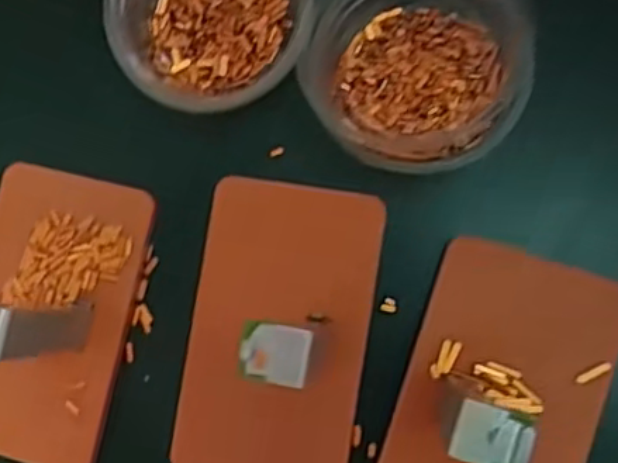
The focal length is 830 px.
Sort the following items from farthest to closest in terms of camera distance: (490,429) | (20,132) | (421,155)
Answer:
(20,132), (421,155), (490,429)

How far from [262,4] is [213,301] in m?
0.171

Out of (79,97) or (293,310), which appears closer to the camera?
(293,310)

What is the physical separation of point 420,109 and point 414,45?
3.7 centimetres

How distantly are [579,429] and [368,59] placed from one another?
0.737 ft

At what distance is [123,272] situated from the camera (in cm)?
47.9

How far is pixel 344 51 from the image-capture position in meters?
0.453

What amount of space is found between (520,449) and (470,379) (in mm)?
112

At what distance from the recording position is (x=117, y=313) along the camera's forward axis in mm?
477

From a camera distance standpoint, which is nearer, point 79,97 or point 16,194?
point 16,194

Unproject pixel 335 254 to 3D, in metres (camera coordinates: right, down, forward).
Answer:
(0.015, 0.013, 0.470)

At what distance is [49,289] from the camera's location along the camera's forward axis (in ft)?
1.562

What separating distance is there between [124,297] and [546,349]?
0.235m

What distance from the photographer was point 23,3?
1.771 ft

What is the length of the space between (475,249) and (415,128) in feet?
0.240

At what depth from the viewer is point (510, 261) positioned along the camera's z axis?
454 mm

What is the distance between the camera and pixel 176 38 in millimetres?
469

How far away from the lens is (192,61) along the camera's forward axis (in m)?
0.468

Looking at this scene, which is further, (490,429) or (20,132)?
(20,132)

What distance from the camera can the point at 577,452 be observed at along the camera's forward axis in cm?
44.8

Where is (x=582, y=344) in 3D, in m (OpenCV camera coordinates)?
(0.142, 0.059, 0.453)

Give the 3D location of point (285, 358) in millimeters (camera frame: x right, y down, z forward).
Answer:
(-11, 54, 358)

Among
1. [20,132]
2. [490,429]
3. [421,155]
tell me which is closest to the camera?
[490,429]
